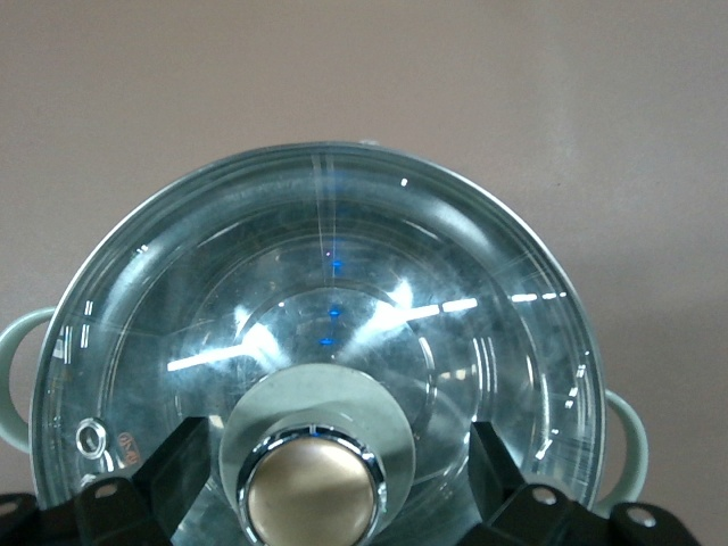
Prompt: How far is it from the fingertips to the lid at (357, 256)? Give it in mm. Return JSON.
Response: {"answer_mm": 82}

